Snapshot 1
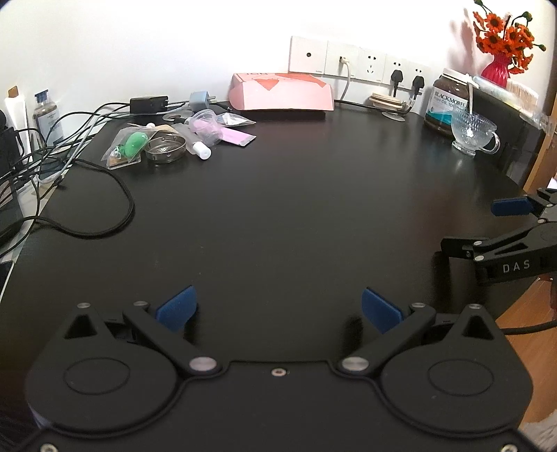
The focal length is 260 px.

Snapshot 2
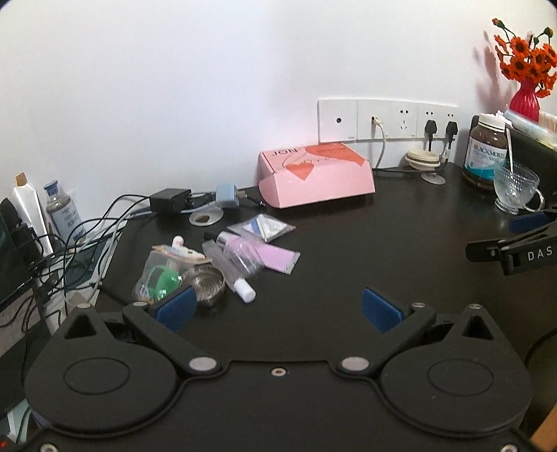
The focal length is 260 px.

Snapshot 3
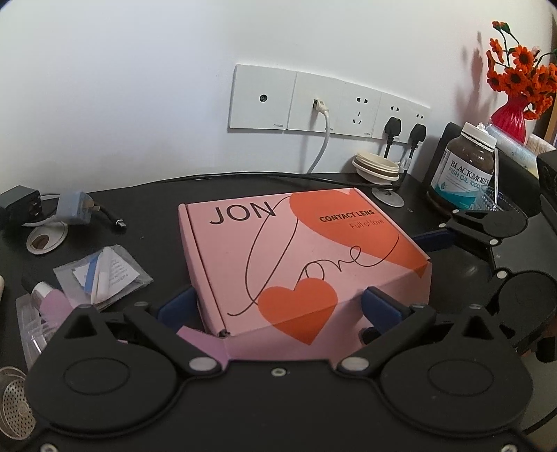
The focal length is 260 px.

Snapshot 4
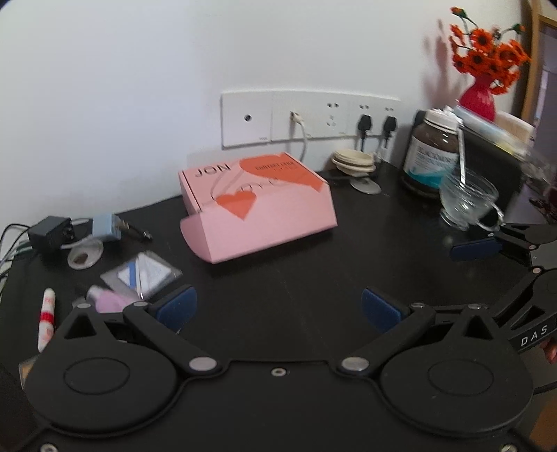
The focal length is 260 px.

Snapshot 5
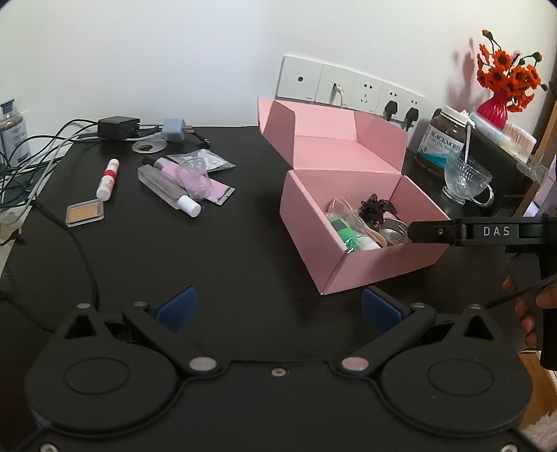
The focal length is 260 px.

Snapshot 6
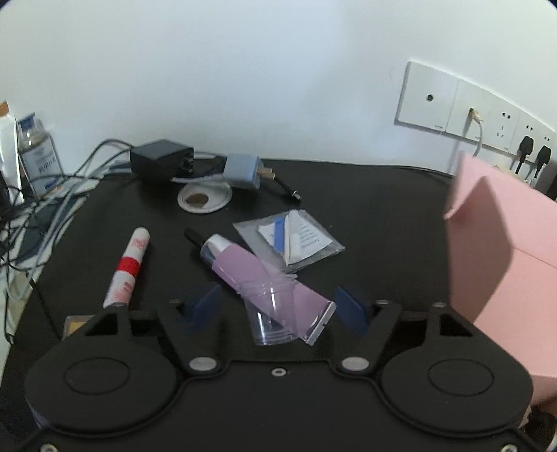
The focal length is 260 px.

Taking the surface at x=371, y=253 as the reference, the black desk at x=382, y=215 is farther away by 4.1 cm.
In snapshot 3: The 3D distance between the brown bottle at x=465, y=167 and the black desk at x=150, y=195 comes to 45.5 cm.
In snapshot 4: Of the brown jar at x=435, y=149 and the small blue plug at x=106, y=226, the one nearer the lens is the small blue plug.
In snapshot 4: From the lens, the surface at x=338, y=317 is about 24.2 cm away.
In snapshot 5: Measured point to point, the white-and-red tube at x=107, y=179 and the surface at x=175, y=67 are 26.6 cm apart.
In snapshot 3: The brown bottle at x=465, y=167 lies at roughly 32.4 cm from the camera.
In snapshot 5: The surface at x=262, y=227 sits 27.3 cm from the camera.
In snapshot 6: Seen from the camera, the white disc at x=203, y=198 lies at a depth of 25.7 cm.
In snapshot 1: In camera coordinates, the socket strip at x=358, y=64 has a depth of 52.4 cm.
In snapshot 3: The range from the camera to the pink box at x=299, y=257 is 16.2 cm.
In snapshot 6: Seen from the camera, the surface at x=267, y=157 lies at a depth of 34.7 cm.
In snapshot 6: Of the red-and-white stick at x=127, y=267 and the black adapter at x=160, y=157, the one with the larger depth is the black adapter.
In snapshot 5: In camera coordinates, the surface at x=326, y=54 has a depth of 44.6 cm.
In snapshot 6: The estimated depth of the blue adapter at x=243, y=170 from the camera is 24.8 cm.
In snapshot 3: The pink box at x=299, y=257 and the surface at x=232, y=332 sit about 6.6 cm from each other.
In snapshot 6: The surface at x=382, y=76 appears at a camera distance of 27.3 cm.
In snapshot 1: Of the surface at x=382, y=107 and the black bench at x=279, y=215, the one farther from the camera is the surface at x=382, y=107.
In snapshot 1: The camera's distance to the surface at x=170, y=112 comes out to 42.3 cm.
